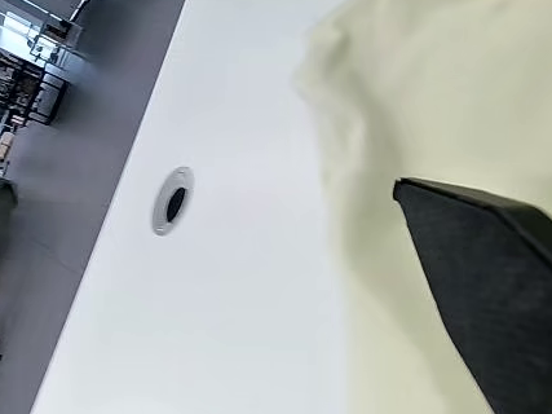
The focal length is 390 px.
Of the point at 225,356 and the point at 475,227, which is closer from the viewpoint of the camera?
the point at 475,227

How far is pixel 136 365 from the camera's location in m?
0.29

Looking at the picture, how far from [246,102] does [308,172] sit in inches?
4.20

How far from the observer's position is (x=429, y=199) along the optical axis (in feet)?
0.28

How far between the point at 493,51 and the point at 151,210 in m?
0.28

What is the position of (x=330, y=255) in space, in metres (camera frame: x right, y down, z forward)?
(0.026, 0.024, 0.198)

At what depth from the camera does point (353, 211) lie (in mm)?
197

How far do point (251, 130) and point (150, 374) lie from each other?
188mm

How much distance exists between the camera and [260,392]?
0.20 m

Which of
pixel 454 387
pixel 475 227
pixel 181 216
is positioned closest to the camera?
pixel 475 227

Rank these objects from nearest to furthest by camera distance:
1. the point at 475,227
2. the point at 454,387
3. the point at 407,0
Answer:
the point at 475,227 → the point at 454,387 → the point at 407,0

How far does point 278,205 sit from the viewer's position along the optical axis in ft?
0.78

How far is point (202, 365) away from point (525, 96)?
21.4 cm

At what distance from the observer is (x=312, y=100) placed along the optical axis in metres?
0.25

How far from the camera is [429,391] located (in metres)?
0.15

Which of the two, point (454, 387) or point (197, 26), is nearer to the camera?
point (454, 387)

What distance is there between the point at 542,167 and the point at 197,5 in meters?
0.43

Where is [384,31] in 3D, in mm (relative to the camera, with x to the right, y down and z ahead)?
(59, -97, 218)

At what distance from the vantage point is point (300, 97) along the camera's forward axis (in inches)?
10.04

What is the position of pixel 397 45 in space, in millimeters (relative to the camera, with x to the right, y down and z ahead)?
(64, -86, 212)

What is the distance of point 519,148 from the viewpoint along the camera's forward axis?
0.527ft

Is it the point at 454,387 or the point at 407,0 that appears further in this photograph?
the point at 407,0

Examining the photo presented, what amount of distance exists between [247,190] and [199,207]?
0.06 metres
